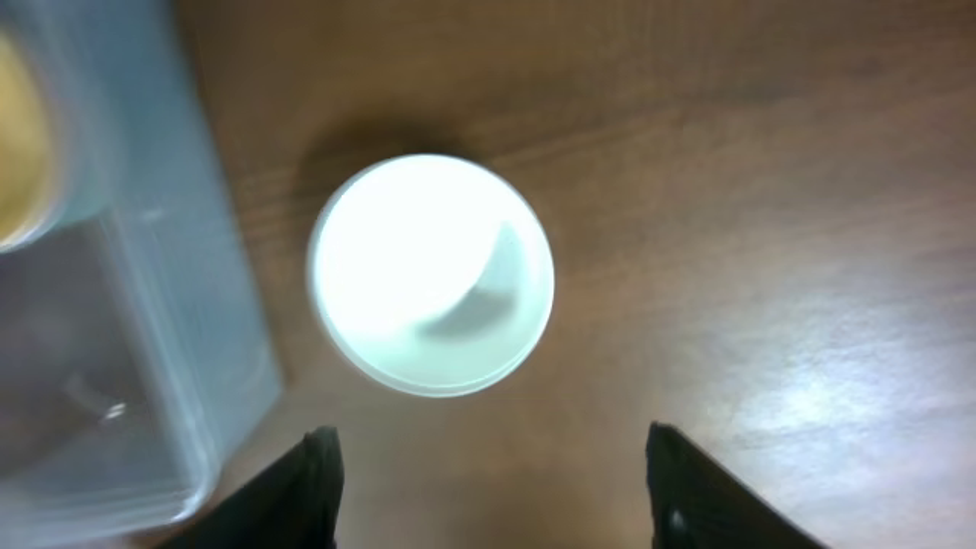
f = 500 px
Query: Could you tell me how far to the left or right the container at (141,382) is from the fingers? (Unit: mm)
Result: Left: 236 mm.
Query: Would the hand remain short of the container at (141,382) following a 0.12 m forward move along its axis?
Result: Yes.
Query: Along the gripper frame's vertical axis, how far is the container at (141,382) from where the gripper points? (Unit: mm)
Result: Down: 137 mm.
